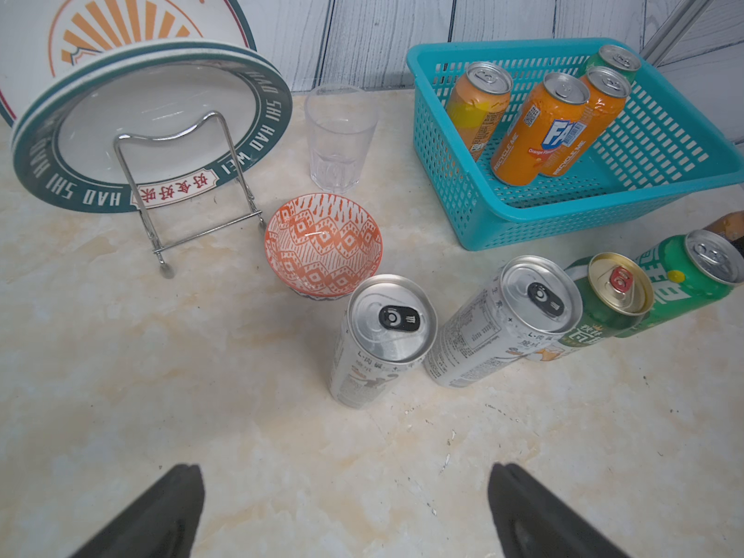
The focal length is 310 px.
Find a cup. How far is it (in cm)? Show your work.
Pixel: (330, 146)
Endpoints: (308, 139), (371, 139)
Apparent span = 371 - 308 = 63 px
True span ≈ 6.9 cm
Depth = focal length × true span / apparent span = 310 × 6.9 / 63 = 34.0 cm
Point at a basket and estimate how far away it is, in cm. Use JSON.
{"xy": [662, 156], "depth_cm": 40.8}
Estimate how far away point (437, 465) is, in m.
0.28
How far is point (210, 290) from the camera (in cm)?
32.7
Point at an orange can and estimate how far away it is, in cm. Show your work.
Pixel: (550, 111)
Endpoints: (516, 115), (561, 144)
Apparent span = √((561 - 516)² + (144 - 115)²) = 54 px
True span ≈ 6.1 cm
Depth = focal length × true span / apparent span = 310 × 6.1 / 54 = 35.0 cm
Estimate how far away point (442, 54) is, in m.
0.39
